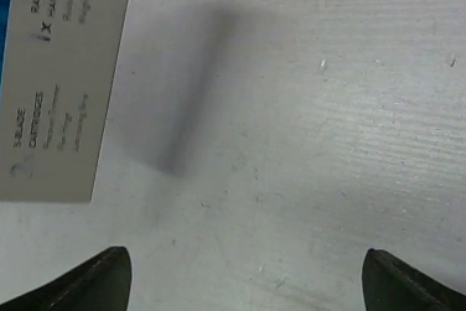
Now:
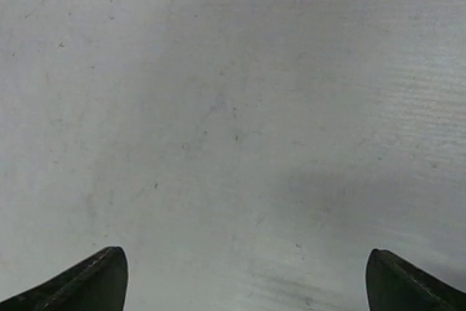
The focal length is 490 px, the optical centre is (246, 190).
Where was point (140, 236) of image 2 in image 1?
[155, 291]
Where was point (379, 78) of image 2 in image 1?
[403, 149]
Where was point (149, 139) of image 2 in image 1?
[167, 194]
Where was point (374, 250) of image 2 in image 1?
on the gripper
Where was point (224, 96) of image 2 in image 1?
[245, 156]
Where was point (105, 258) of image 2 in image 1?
on the gripper
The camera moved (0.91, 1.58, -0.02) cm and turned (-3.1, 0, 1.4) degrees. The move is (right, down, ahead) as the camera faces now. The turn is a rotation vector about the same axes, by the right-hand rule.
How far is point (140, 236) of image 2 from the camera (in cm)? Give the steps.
Match in image 1: (155, 291)
Lens distortion: small
Corrected for the turn = (155, 291) rotated by (3.1, 0, -1.4) degrees = (158, 266)
Parallax in y = 266 - 236 = 30 px
Pixels from centre = 266 - 190 = 76 px
Depth = (focal length * move down - pixels from centre * move ahead) / parallax = (490 * 1.58 - 76 * (-0.02)) / 30 = (774.2 - (-1.52)) / 30 = 775.72 / 30 = 25.9 cm
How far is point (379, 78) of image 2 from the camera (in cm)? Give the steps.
Match in image 1: (403, 149)
Lens distortion: small
Corrected for the turn = (403, 149) rotated by (3.1, 0, -1.4) degrees = (403, 118)
Parallax in y = 118 - 78 = 40 px
Pixels from centre = 118 - 190 = -72 px
Depth = (focal length * move down - pixels from centre * move ahead) / parallax = (490 * 1.58 - (-72) * (-0.02)) / 40 = (774.2 - 1.44) / 40 = 772.76 / 40 = 19.3 cm
